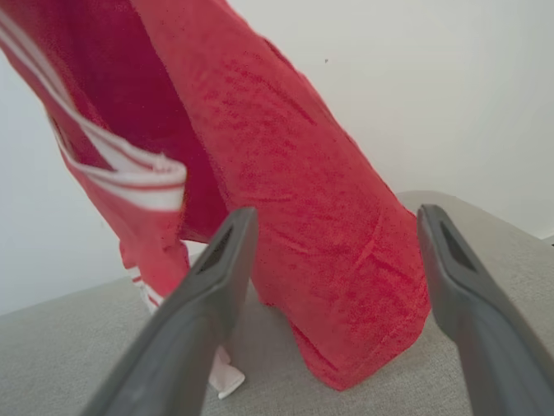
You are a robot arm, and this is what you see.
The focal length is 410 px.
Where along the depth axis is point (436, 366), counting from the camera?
Approximately 10.7 in.
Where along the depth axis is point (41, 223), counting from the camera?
Approximately 27.6 in.
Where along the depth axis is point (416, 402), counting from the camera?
Approximately 10.0 in.
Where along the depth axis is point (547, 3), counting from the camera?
Approximately 26.6 in.
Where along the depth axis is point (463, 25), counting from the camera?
Approximately 26.5 in.
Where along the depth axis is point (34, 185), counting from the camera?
Approximately 26.9 in.
